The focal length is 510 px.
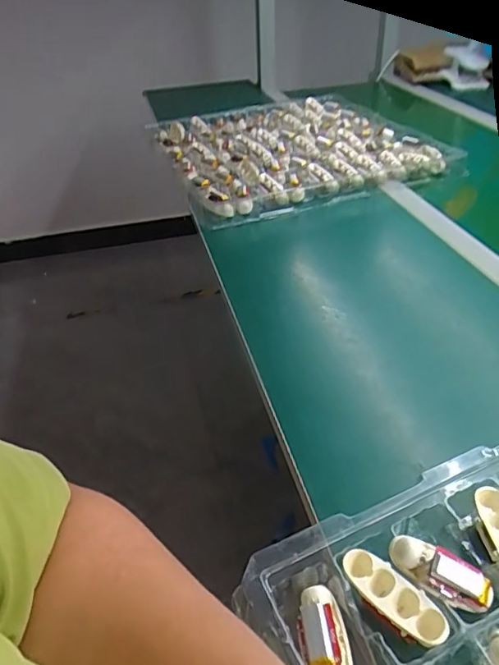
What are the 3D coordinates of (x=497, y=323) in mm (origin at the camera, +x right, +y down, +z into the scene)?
(248, -9, 512)

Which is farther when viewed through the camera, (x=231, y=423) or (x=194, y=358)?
(x=194, y=358)

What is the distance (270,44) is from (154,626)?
122.2 centimetres

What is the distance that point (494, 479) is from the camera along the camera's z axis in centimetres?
35.1

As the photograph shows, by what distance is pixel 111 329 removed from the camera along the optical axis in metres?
1.629

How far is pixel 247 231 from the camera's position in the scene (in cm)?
70.9

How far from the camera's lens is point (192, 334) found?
1.599 metres

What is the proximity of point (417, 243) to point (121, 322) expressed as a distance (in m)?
1.154

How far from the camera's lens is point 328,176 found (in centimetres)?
76.4

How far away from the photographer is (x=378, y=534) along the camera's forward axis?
1.059ft

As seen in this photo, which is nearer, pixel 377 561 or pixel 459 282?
pixel 377 561

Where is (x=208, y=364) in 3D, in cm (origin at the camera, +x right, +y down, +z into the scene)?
(-11.0, 8.6, 135.8)

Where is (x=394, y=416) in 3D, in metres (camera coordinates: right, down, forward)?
(0.123, 0.072, 0.436)

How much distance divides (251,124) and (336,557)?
32.08 inches

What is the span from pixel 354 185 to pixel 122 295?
1.093 m

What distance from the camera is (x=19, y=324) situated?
5.574 feet

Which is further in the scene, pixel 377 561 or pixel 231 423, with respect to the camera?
pixel 231 423

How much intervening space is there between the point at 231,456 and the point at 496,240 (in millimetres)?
894

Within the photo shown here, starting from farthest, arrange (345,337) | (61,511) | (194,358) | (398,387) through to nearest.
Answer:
(194,358) > (345,337) > (398,387) > (61,511)

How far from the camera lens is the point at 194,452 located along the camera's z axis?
1250mm

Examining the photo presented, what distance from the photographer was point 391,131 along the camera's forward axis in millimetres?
894

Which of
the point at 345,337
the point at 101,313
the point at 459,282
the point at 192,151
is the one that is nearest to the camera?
the point at 345,337

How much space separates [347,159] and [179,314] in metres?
0.946
